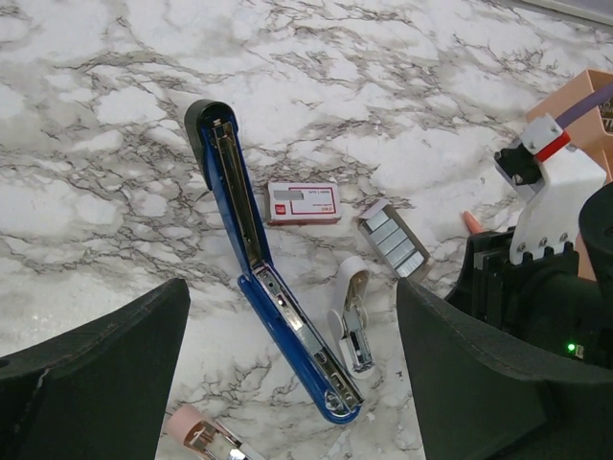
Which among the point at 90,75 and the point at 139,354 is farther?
the point at 90,75

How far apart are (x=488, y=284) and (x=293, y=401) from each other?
0.188 meters

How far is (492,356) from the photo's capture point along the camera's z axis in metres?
0.078

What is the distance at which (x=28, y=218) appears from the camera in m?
0.327

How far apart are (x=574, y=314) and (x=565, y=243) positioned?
56 millimetres

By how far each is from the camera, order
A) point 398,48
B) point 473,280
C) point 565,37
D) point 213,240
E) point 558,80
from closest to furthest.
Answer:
point 473,280 < point 213,240 < point 398,48 < point 558,80 < point 565,37

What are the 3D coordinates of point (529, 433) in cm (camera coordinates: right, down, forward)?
(3.3, 3.0, 6.0)

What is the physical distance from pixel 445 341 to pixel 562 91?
1.647ft

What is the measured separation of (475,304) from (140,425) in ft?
0.723

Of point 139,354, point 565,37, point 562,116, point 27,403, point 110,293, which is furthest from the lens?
point 565,37

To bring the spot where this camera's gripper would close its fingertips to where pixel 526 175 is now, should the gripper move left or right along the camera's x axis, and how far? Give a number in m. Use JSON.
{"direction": "right", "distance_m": 0.131}

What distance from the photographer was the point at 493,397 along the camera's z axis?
7.2 cm

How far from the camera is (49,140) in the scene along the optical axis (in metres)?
0.351

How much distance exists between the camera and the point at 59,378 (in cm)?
7.1

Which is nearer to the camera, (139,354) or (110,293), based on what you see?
(139,354)

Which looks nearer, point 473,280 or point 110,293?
point 473,280

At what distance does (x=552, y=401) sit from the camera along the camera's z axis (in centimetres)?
5.5

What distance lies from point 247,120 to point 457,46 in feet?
1.013

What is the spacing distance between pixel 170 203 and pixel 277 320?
13.8 cm

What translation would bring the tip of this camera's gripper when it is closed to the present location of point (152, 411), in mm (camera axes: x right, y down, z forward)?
(-37, 29, -35)

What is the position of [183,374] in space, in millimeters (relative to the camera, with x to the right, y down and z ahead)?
(-97, 113, 325)

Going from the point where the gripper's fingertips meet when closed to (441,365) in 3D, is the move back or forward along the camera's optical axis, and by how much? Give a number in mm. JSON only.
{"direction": "back", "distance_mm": 49}

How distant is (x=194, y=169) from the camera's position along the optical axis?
380mm

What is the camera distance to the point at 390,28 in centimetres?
50.8

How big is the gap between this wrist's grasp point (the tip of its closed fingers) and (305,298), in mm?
227

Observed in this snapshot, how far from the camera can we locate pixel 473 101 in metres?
0.510

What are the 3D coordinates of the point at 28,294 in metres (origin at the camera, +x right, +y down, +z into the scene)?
(-0.210, 0.049, 0.311)
